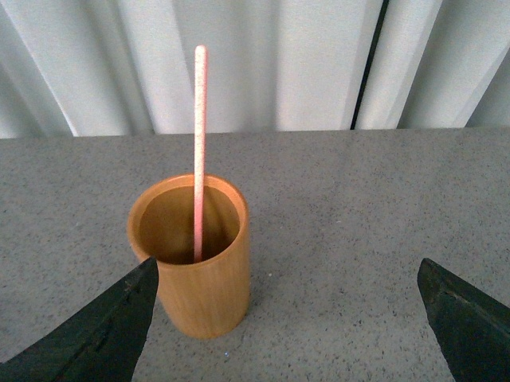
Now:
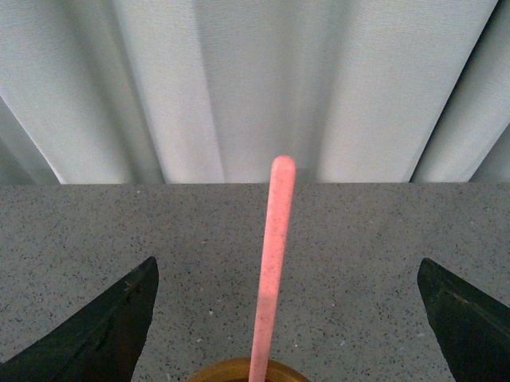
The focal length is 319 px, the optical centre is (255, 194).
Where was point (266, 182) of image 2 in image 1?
[234, 131]
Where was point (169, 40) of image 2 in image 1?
[152, 11]
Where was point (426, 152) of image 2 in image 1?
[359, 102]
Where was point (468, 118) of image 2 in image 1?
[382, 70]
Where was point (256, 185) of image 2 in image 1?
[226, 134]
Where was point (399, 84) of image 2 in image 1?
[322, 42]
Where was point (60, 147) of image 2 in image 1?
[74, 101]
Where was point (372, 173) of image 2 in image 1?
[316, 119]
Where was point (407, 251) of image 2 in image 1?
[337, 171]
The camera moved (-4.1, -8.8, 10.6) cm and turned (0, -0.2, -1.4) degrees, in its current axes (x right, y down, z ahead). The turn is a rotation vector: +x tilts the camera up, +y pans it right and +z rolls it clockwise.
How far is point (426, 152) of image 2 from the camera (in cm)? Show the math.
Match in image 1: (359, 102)
Lens distortion: small
With the camera's turn undone = (359, 102) rotated by (0, 0.2, 1.4) degrees = (362, 104)
Disparity in x = 362 − 426 = -64 px
Pixels from centre = 362 − 255 = 107 px
Depth = (focal length × move right − pixels from centre × move ahead) ÷ disparity = (319 × (-4.1) − 107 × 10.6) ÷ (-64) = (-1307.9 − 1134.2) ÷ (-64) = -2442.1 ÷ (-64) = 38.2 cm
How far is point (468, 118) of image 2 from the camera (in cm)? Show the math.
Match in image 1: (382, 70)
Lens distortion: small
With the camera's turn undone = (382, 70) rotated by (0, 0.2, 1.4) degrees = (386, 73)
Disparity in x = 386 − 468 = -82 px
Pixels from centre = 386 − 255 = 131 px
Depth = (focal length × move right − pixels from centre × move ahead) ÷ disparity = (319 × (-4.1) − 131 × 10.6) ÷ (-82) = (-1307.9 − 1388.6) ÷ (-82) = -2696.5 ÷ (-82) = 32.9 cm
